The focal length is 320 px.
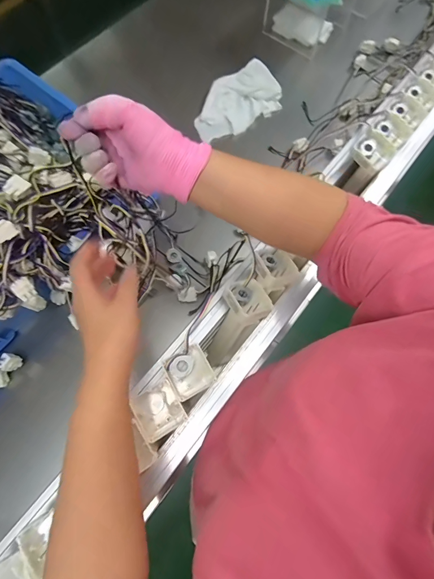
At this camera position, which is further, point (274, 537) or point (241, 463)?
point (241, 463)

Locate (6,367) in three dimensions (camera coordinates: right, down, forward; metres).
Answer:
(-0.323, 0.120, 0.493)

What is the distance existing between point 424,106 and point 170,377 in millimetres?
601

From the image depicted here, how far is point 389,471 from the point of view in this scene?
0.20 meters

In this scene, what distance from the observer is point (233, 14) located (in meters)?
1.10

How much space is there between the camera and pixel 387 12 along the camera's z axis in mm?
914

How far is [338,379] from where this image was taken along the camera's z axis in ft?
0.85

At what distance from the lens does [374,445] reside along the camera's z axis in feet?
0.69

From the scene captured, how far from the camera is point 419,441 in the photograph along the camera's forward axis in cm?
19.3

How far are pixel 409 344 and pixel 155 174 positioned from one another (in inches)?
10.15

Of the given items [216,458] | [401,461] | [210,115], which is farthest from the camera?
[210,115]

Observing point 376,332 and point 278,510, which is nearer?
point 278,510

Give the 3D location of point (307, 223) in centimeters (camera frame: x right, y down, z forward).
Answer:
(9.7, -7.0, 34.3)

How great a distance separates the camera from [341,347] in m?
0.28

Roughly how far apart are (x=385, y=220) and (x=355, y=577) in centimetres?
27.6

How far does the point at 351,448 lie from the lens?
0.22 meters

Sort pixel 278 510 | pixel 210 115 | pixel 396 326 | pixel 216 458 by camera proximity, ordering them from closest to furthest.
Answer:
1. pixel 278 510
2. pixel 396 326
3. pixel 216 458
4. pixel 210 115

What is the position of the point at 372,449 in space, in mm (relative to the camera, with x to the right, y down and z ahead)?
(102, 105, 211)

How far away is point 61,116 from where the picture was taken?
2.159 ft

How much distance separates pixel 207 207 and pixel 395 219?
0.612 ft

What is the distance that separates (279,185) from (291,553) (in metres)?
0.29

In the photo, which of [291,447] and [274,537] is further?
[291,447]

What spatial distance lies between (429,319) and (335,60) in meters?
1.05
